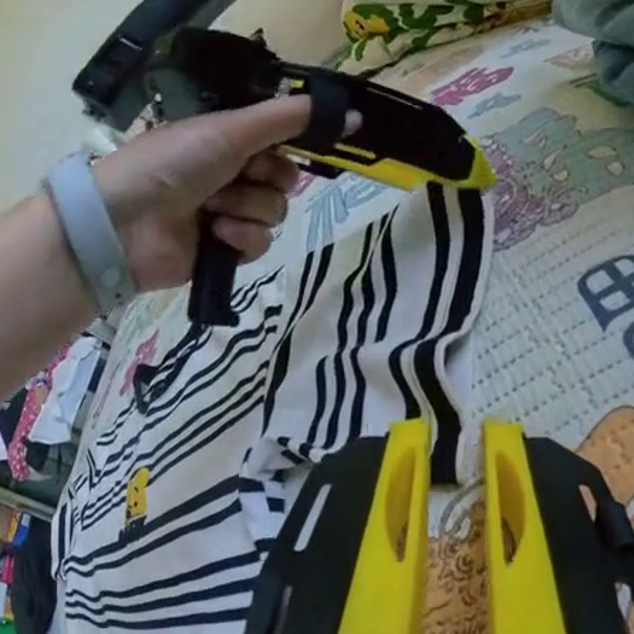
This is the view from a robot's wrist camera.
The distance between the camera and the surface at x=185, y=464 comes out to three hundred forty-four millimetres.
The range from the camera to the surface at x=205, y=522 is two hundred seventy-three millimetres.
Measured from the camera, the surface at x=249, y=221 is two hundred eleven millimetres away.
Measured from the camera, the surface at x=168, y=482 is three hundred fifty-four millimetres away.
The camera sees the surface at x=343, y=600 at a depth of sixty-one millimetres.
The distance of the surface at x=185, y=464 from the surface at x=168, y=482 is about thirty-three millimetres.
